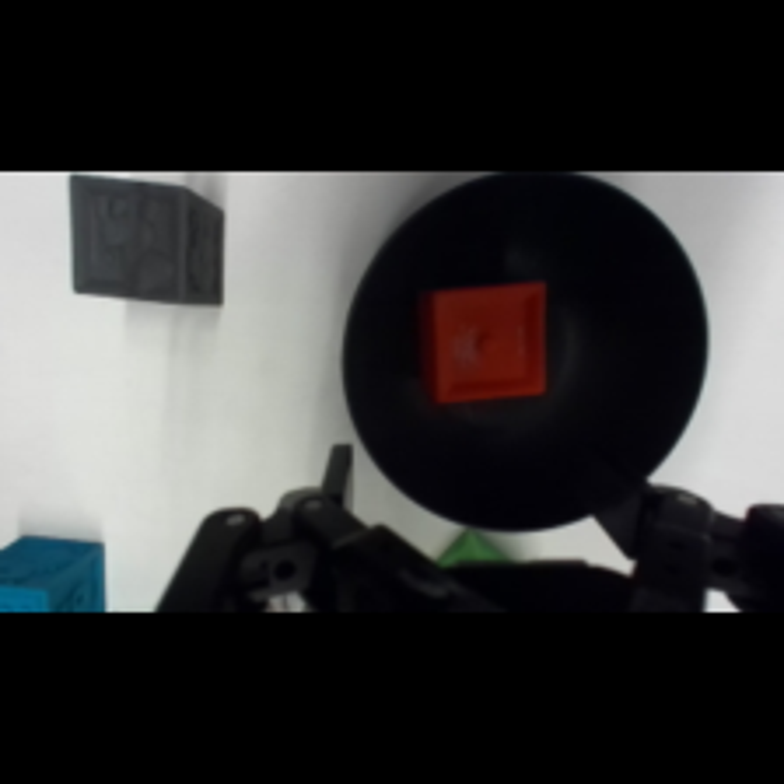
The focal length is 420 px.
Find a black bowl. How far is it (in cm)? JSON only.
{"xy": [628, 323], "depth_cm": 23.4}
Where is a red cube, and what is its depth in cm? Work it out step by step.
Pixel: (477, 344)
Opposite edges: (426, 349), (544, 338)
Apparent size = √((544 − 426)² + (349 − 338)²) = 119 px
Real size ≈ 6.1 cm
Depth = focal length × real size / apparent size = 420 × 6.1 / 119 = 21.5 cm
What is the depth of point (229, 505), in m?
0.282
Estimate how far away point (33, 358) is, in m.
0.263
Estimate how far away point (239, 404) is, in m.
0.269
